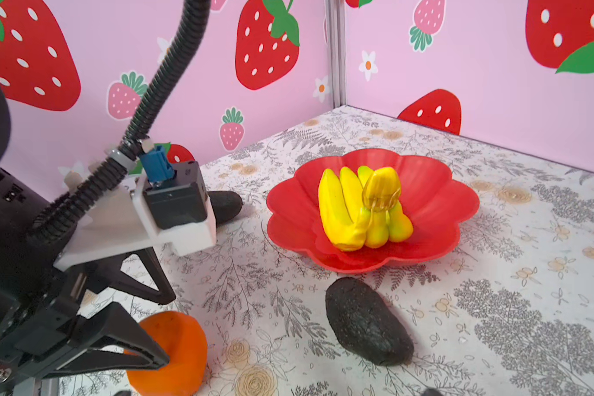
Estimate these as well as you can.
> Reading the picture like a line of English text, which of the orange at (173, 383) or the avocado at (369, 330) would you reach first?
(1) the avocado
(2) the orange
2
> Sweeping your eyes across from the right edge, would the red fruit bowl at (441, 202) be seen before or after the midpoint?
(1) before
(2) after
1
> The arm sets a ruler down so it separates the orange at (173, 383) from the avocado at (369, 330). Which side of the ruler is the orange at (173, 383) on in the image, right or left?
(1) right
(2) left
2
